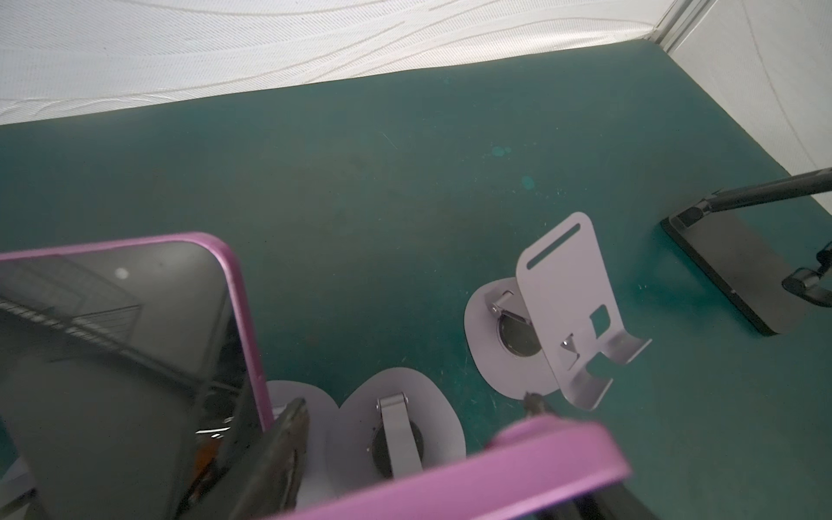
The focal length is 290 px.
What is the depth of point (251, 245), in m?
0.24
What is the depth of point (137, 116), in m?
0.28
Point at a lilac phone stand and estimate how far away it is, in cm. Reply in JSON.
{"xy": [553, 333], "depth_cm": 15.2}
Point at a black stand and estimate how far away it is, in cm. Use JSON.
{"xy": [729, 251], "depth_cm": 25.9}
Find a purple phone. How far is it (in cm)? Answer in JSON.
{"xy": [140, 360], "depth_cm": 8.2}
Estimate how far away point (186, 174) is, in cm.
26.1
